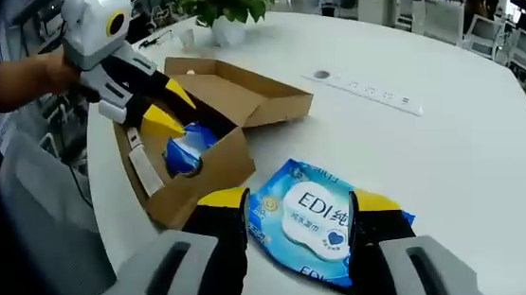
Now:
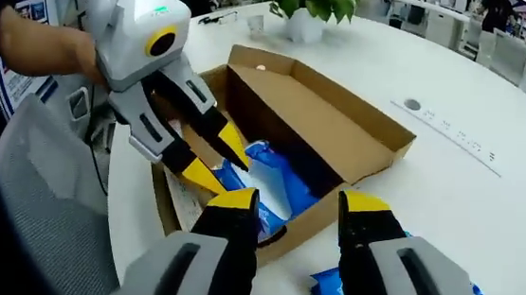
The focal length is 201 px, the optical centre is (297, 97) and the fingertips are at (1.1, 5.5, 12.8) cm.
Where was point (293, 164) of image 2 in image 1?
[214, 130]
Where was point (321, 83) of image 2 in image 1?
[238, 74]
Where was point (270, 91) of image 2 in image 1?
[199, 88]
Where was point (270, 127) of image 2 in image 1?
[197, 110]
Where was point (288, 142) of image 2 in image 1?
[212, 119]
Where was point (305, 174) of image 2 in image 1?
[220, 133]
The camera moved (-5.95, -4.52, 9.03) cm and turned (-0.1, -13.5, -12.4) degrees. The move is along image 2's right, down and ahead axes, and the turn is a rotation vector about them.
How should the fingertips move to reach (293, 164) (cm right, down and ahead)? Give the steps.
Same point in image 1: (214, 130)
Lens distortion: small
Corrected for the turn = (214, 130) rotated by (0.1, 13.5, 12.4) degrees = (260, 115)
Disparity in y = 115 − 164 = -49 px
Pixels from centre = 115 − 97 = 18 px
Depth = (focal length × move down − pixels from centre × move ahead) / disparity = (201 × (-4.52) − 18 × 9.03) / (-49) = (-908.52 − 162.54) / (-49) = -1071.06 / (-49) = 21.9 cm
Right of the camera ≈ -0.4 cm
Down from the camera ≈ 7.5 cm
Offset = (right, down, depth) − fingertips = (-0.4, 7.5, 21.9) − (1.1, 5.5, 12.8) = (-1.5, 2.0, 9.1) cm
Between the fingers? no
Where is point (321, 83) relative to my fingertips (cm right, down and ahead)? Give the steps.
Same point in image 1: (238, 74)
Lens distortion: too large to triangulate
Depth by eye ≈ 37.5 cm
Right of the camera = (x − centre x) × depth / focal length = (321 − 297) × 37.5 / 201 = 4.5 cm
Down from the camera = (y − centre y) × depth / focal length = (83 − 97) × 37.5 / 201 = -2.6 cm
Offset = (right, down, depth) − fingertips = (4.5, -2.6, 37.5) − (1.1, 5.5, 12.8) = (3.4, -8.1, 24.7) cm
Between the fingers? no
